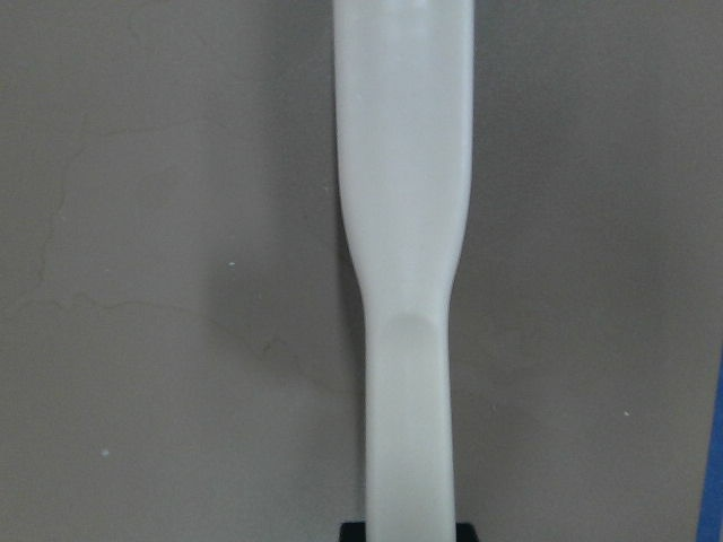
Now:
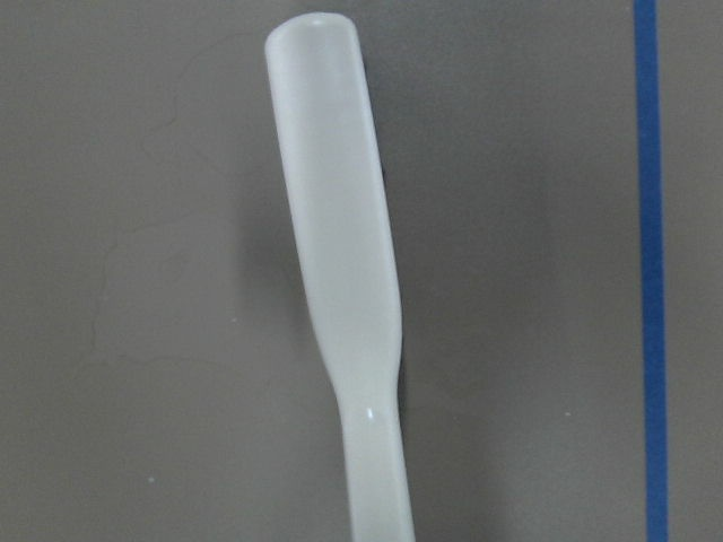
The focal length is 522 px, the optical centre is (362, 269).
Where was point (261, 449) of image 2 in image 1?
[250, 427]
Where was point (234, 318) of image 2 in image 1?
[232, 262]
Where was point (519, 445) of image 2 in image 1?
[565, 445]
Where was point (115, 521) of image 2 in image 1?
[54, 499]
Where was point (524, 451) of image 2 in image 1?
[570, 452]
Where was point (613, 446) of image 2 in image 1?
[673, 455]
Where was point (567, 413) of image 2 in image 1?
[626, 413]
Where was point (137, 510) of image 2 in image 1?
[83, 489]
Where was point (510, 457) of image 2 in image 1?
[552, 459]
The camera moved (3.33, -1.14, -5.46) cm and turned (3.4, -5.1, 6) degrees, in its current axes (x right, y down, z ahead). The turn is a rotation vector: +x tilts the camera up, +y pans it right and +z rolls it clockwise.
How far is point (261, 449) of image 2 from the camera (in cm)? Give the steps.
Same point in image 1: (250, 427)
Lens distortion: small
Without the rotation = (250, 427) rotated by (-3.4, 5.1, -6) degrees = (315, 468)
Parallax in x = 315 − 261 = 54 px
Pixels from centre = 315 − 362 = -47 px
Depth = (focal length × move right − pixels from centre × move ahead) / parallax = (522 × 3.33 − (-47) × (-5.46)) / 54 = (1738.26 − 256.62) / 54 = 1481.64 / 54 = 27.4 cm
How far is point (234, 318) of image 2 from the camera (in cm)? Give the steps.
Same point in image 1: (232, 262)
Lens distortion: small
Without the rotation = (232, 262) rotated by (-3.4, 5.1, -6) degrees = (282, 304)
Parallax in x = 282 − 234 = 48 px
Pixels from centre = 282 − 362 = -80 px
Depth = (focal length × move right − pixels from centre × move ahead) / parallax = (522 × 3.33 − (-80) × (-5.46)) / 48 = (1738.26 − 436.8) / 48 = 1301.46 / 48 = 27.1 cm
